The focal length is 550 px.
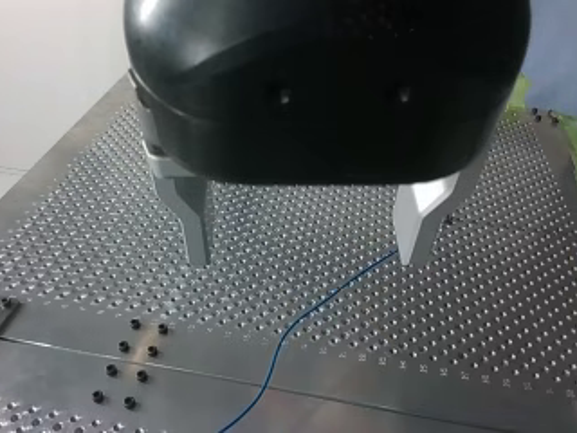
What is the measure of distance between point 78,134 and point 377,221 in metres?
0.495

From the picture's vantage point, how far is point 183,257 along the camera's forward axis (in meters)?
0.656

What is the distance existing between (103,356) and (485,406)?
1.209 feet

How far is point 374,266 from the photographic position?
667 millimetres

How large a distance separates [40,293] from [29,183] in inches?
9.00

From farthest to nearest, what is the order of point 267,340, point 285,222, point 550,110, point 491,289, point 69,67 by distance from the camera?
point 69,67, point 550,110, point 285,222, point 491,289, point 267,340

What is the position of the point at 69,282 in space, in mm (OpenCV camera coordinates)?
(-247, 74, 606)

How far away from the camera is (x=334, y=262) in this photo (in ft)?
2.193

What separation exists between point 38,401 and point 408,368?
35.1 centimetres

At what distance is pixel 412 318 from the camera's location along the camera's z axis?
602 mm

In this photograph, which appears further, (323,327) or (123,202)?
(123,202)

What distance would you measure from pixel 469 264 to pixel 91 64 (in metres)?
1.372

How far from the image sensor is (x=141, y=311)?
0.579m

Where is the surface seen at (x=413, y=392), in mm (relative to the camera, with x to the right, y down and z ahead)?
(119, 168, 524)

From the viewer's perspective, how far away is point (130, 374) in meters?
0.514

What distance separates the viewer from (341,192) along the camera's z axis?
0.793 metres

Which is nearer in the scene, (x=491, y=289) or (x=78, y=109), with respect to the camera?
(x=491, y=289)

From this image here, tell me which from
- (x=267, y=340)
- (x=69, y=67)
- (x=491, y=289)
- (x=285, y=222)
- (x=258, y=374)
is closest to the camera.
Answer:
(x=258, y=374)

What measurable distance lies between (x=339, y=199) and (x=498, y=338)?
0.935ft

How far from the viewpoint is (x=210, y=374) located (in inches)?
20.55

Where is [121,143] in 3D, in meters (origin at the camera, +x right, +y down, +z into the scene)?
(-0.264, -0.116, 0.861)

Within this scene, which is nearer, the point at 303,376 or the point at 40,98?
the point at 303,376

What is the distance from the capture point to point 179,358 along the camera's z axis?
53.5cm
